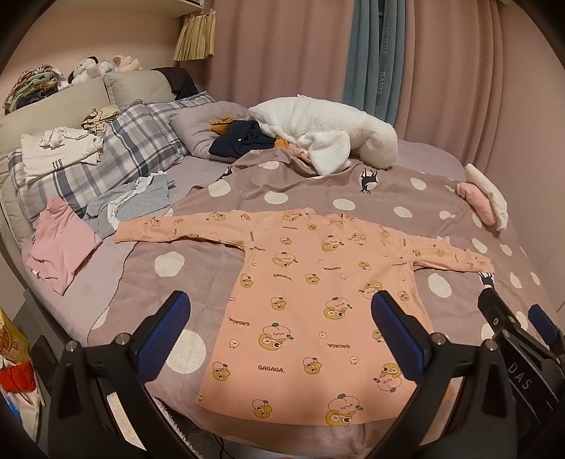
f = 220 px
1. How far is the spot at pixel (335, 316) from where the picture was taken (centimetres)? Leave out the unit.
30.4
2. How far is the spot at pixel (320, 218) from where the picture was taken (centimetres)? Leave out the unit.
50.4
3. How far is the spot at pixel (169, 262) from where the picture was taken (centimetres)? Leave out the unit.
36.8
4. How far is the spot at pixel (321, 243) from where the picture was taken (centimetres)? Leave out the unit.
44.5
